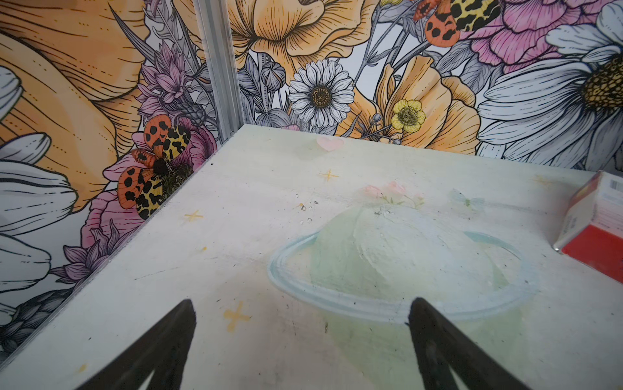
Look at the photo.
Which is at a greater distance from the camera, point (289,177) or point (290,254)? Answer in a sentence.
Of point (289,177) and point (290,254), the one farther from the camera is point (289,177).

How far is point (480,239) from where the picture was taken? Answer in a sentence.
Looking through the camera, point (480,239) is about 0.253 m away.

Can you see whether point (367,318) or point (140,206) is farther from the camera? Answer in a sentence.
Between point (140,206) and point (367,318), the one that lies farther from the camera is point (140,206).

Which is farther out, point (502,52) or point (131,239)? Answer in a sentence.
Comparing point (131,239) and point (502,52), the more distant object is point (502,52).

